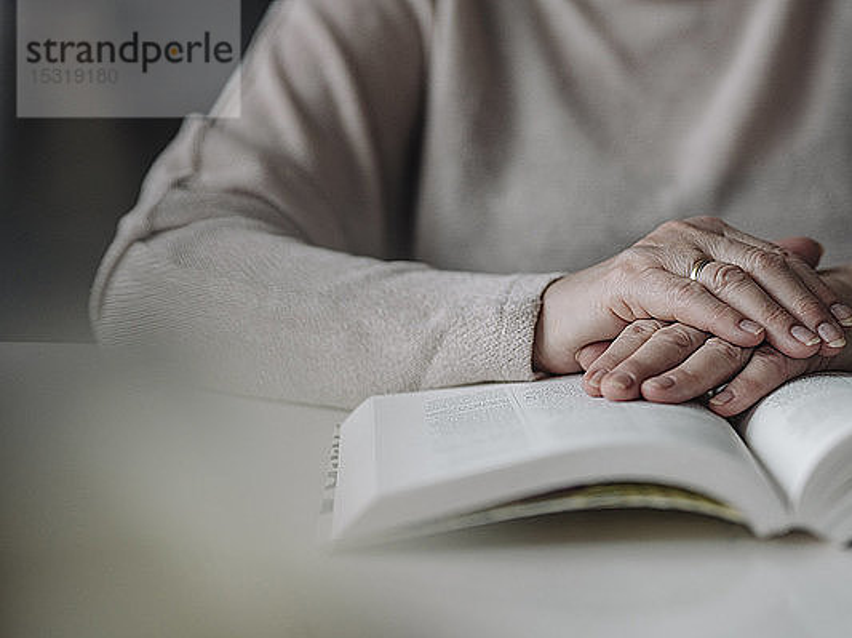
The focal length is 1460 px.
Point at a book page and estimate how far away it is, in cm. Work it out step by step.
Location: (526, 427)
Opposite edges: (379, 434), (724, 421)
Span in pixels = √((724 − 379)² + (434 − 421)²) = 345 px
True span ≈ 14.9 cm
Depth = focal length × true span / span in pixels = 1460 × 14.9 / 345 = 63.1 cm
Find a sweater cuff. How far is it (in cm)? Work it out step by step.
Location: (521, 325)
Opposite edges: (510, 381), (531, 275)
Span in pixels = √((531 − 510)² + (381 − 275)²) = 108 px
True span ≈ 5.6 cm
Depth = focal length × true span / span in pixels = 1460 × 5.6 / 108 = 75.7 cm
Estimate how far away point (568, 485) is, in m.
0.592
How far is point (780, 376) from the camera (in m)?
0.685
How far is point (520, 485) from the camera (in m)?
0.586
